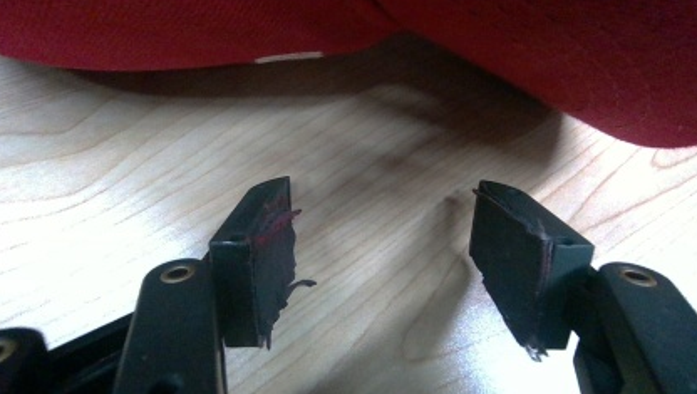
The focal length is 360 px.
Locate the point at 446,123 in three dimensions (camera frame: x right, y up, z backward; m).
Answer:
(0.037, 0.027, -0.135)

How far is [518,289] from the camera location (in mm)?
77

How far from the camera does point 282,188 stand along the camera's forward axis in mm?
89

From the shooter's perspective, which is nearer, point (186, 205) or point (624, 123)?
point (624, 123)

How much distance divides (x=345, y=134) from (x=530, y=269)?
0.08 meters

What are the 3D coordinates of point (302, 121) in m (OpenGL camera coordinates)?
(-0.016, 0.027, -0.130)

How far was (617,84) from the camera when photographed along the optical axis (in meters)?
0.07

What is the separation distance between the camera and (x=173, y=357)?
0.163 ft

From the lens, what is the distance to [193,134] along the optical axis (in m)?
0.12

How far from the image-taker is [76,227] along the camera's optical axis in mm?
106

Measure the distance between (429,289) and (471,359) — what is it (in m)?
0.02

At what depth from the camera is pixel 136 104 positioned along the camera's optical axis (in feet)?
0.42

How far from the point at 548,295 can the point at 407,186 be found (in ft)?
0.20

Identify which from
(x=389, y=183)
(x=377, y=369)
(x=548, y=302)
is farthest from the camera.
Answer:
(x=389, y=183)

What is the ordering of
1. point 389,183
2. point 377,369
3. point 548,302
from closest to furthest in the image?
point 548,302 → point 377,369 → point 389,183

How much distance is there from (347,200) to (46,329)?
0.09 metres

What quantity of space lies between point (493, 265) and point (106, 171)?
0.12m

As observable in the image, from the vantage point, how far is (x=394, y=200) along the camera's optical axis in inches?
4.68

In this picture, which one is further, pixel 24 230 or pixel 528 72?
pixel 24 230

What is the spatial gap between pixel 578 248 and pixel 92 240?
4.82 inches

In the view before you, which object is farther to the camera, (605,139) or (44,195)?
(605,139)

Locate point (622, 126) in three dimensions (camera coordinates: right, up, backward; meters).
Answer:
(0.066, 0.017, -0.087)

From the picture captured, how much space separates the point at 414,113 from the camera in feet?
0.45
